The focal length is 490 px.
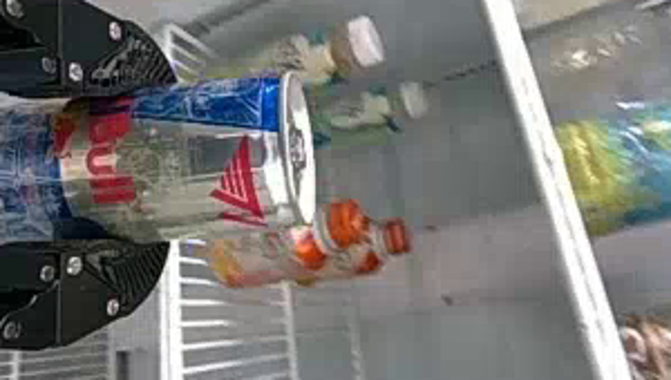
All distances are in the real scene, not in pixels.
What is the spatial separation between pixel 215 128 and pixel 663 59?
0.448 metres

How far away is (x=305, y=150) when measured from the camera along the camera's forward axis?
0.516 feet

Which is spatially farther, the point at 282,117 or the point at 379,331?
the point at 379,331

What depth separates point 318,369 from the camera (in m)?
0.657

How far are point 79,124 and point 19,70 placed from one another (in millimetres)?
34

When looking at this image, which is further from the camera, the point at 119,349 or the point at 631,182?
the point at 119,349

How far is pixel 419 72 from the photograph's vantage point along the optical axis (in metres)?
0.620

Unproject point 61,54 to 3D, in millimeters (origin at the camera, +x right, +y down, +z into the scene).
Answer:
(-73, -36, 126)

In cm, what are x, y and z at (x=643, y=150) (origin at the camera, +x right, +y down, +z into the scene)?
(18.3, -2.3, 28.9)

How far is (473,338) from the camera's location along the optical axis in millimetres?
584

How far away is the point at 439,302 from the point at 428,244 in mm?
73

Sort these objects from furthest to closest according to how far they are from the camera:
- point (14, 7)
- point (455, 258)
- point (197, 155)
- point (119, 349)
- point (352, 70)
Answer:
point (119, 349) → point (455, 258) → point (352, 70) → point (197, 155) → point (14, 7)

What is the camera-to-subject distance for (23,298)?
11.8cm

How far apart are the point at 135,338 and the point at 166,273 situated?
1.707 ft

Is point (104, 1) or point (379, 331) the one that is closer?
point (104, 1)

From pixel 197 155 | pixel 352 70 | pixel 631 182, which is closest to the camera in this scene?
pixel 197 155

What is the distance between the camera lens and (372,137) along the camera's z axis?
0.550 meters

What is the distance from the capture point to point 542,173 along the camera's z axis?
10.39 inches

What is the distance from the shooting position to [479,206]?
24.21 inches

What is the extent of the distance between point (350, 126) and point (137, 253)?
403 mm

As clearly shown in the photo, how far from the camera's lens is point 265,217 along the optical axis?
0.474 feet

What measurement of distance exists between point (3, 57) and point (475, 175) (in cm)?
57.3

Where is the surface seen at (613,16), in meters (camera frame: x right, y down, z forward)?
(0.251, -0.157, 0.431)
